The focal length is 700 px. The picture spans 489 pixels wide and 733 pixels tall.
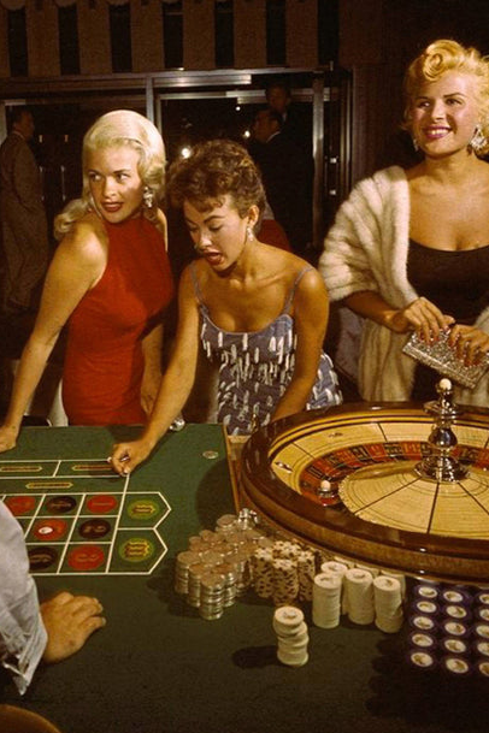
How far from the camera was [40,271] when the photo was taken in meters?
6.61

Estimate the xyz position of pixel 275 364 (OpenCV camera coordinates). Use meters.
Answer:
(0.11, -0.01, 2.47)

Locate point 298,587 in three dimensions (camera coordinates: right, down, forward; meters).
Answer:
(0.09, 0.38, 1.20)

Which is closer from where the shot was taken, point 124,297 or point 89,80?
point 124,297

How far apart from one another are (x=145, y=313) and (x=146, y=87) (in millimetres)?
4417

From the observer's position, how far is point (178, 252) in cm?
411

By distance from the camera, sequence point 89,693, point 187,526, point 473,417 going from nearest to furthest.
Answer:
point 89,693
point 187,526
point 473,417

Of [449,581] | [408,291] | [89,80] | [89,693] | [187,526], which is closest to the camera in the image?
[89,693]

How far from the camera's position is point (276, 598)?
47.5 inches

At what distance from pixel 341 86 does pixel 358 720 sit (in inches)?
250

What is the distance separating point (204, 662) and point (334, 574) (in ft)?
0.88

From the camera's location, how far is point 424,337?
2109 mm

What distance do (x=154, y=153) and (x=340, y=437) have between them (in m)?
1.31

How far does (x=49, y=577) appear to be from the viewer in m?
1.28

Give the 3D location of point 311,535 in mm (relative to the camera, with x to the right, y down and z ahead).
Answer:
(121, 308, 1279)

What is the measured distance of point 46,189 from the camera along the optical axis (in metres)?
6.61

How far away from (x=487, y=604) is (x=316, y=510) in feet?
1.07

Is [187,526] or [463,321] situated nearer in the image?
[187,526]

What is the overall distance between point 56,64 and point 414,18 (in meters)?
3.17

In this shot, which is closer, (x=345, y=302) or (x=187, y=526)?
(x=187, y=526)

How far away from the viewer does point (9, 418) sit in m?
1.99

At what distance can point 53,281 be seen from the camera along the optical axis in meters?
2.42

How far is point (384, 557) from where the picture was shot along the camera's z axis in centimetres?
121
